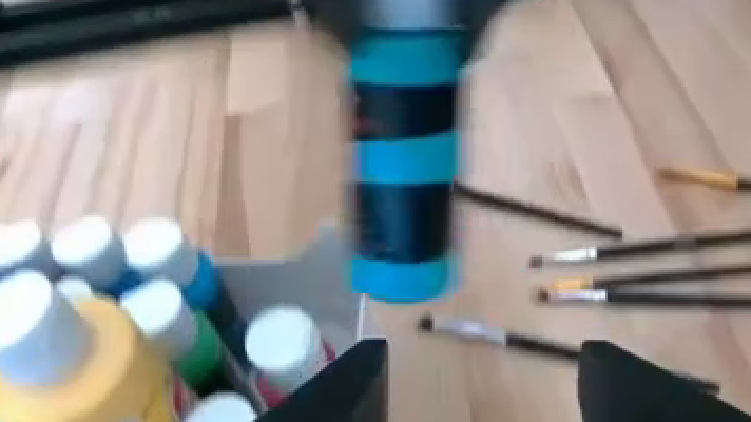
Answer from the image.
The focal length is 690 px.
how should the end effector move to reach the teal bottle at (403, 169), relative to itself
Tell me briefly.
About 1.6cm left, 1.5cm up and 8.2cm forward.
